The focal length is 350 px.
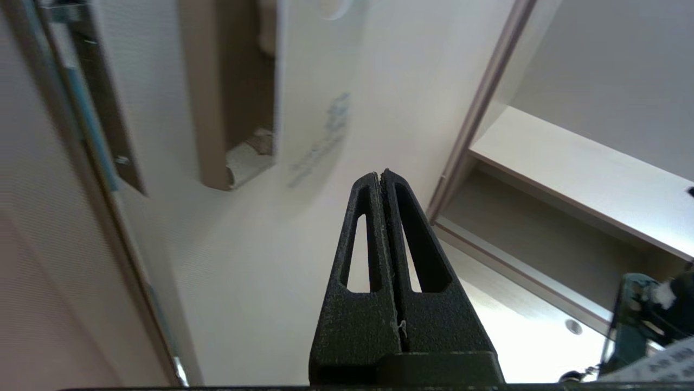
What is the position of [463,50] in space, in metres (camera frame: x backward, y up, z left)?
(-0.648, 0.272, -0.212)

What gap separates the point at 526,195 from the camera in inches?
60.50

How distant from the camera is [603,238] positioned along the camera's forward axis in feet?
4.73

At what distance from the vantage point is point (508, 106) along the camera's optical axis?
1435 mm

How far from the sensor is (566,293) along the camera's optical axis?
1.24m

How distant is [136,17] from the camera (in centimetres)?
14.9

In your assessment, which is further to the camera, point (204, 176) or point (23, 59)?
point (204, 176)

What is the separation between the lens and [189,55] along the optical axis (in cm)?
17.2

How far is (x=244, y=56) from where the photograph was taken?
7.18 inches

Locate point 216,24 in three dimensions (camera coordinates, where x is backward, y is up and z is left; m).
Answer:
(-0.160, 0.079, 0.060)

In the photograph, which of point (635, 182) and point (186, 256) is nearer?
point (186, 256)

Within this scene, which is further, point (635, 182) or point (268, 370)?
point (635, 182)

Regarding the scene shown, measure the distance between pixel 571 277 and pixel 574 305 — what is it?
11.1 centimetres

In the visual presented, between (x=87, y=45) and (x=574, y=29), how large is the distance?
1.53 meters

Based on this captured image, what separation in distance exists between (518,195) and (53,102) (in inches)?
63.99

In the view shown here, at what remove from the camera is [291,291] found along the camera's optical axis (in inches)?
18.36

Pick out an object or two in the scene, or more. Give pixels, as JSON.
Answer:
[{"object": "sign", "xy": [314, 125]}]

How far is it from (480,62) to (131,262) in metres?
0.83
